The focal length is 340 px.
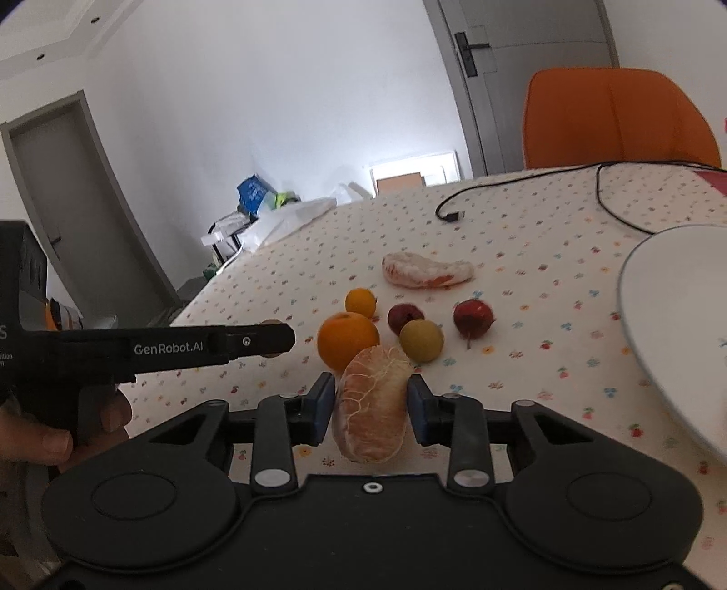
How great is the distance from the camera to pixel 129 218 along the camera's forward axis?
2003 mm

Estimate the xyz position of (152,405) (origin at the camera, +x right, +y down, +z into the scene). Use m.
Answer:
(-0.216, 0.103, 0.269)

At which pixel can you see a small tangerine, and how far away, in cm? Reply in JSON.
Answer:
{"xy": [360, 302], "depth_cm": 24.7}

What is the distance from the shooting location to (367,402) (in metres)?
0.114

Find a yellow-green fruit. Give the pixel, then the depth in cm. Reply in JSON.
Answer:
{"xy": [421, 341], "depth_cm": 19.2}

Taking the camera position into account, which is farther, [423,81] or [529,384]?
[423,81]

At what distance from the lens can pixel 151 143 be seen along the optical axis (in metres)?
1.817

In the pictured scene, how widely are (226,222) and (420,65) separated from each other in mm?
1355

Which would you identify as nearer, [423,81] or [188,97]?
[423,81]

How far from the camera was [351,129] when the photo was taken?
5.066 ft

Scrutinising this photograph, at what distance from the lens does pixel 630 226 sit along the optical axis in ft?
0.777

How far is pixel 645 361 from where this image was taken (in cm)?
10.9

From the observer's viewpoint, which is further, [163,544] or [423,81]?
[423,81]

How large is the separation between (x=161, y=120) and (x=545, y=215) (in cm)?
238.5

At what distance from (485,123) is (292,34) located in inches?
42.01

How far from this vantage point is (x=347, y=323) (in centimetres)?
20.4

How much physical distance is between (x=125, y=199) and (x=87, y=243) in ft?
1.514

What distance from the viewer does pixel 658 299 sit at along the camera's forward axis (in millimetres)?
149

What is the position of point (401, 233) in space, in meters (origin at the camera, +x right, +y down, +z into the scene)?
(0.033, -0.075, 0.377)
